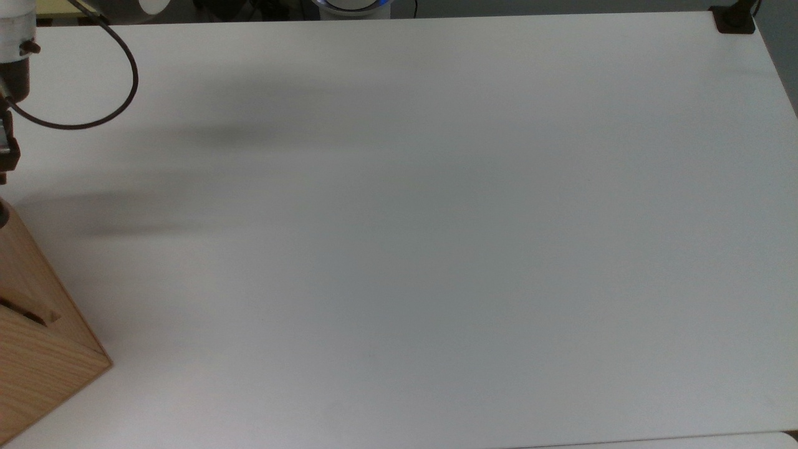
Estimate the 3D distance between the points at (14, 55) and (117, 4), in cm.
11.3
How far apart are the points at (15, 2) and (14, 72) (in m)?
0.077
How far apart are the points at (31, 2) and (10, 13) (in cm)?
2.7
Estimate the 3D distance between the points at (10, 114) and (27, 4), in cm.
13.6
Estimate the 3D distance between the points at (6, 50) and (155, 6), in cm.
14.4
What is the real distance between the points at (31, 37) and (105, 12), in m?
0.074
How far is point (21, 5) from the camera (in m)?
0.522
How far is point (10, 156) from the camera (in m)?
0.588
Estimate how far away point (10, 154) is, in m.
0.586
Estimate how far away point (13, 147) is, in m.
0.586
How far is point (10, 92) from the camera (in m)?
0.570
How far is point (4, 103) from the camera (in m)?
0.572
